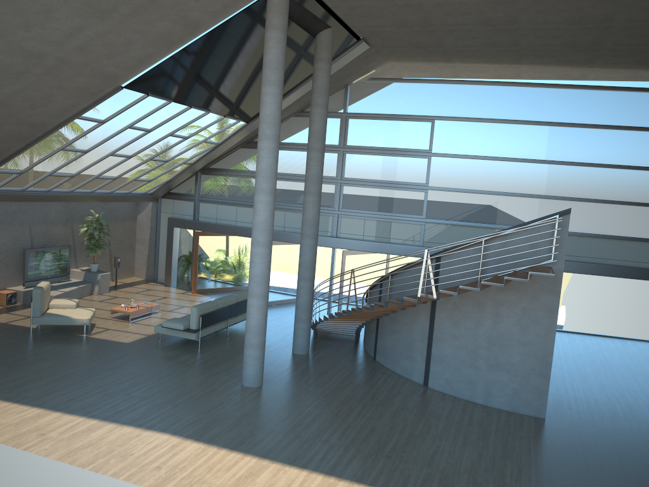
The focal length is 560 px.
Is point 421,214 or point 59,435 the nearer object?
point 59,435

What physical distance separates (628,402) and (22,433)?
10480mm

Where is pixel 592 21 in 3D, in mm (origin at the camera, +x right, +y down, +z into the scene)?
(5015, -4139, 10502)

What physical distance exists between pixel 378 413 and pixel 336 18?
301 inches

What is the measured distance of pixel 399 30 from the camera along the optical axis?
12.1 meters

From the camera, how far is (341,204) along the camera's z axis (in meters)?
15.9

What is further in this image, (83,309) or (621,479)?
(83,309)

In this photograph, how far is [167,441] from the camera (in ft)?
25.5

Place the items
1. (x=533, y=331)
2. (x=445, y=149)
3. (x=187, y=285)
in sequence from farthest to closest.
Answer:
1. (x=187, y=285)
2. (x=445, y=149)
3. (x=533, y=331)

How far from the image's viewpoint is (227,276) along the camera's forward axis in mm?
18445

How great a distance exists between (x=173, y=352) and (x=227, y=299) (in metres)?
1.90

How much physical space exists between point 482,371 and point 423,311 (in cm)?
155

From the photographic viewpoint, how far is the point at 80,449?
737cm

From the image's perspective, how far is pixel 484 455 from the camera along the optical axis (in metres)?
8.12

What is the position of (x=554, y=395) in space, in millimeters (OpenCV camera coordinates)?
(4468, 2952, 10931)

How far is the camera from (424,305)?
10867mm

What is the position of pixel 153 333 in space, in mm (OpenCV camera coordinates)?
(-3952, 2082, 12955)

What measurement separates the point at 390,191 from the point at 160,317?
275 inches

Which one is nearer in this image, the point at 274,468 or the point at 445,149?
the point at 274,468

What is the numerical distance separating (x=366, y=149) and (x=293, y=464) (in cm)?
990

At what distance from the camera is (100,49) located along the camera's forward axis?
29.9 feet

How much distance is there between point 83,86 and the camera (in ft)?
33.0

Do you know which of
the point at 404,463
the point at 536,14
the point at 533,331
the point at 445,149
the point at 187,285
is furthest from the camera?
the point at 187,285
